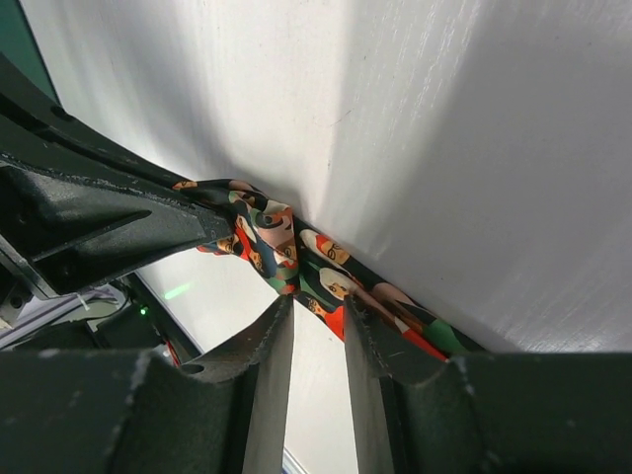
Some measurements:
> What is the depth gap between the gripper fingertips and the patterned cloth at (x=297, y=259), along the approach direction only?
About 1.1 cm.
> Work out how far left or right the patterned cloth at (x=297, y=259) is from the claw.
Left 1.0 cm.
